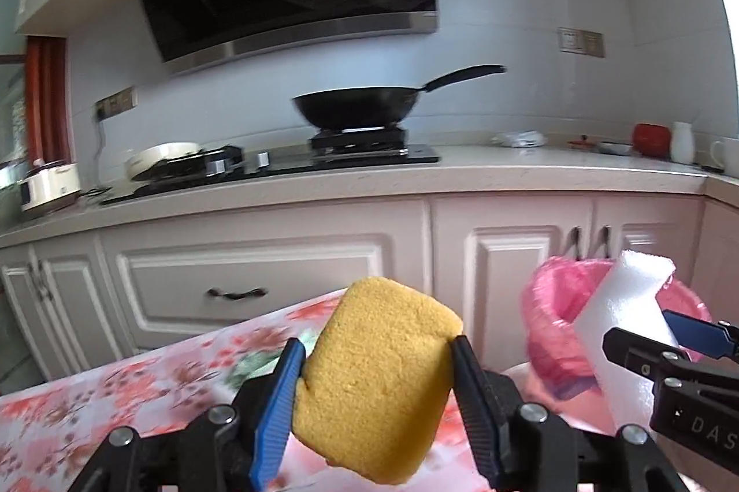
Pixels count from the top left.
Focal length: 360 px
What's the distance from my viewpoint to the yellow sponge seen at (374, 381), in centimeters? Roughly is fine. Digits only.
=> 11
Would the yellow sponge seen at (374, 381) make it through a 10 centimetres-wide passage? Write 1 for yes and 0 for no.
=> 1
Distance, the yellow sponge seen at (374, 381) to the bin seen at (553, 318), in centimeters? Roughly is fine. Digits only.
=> 29
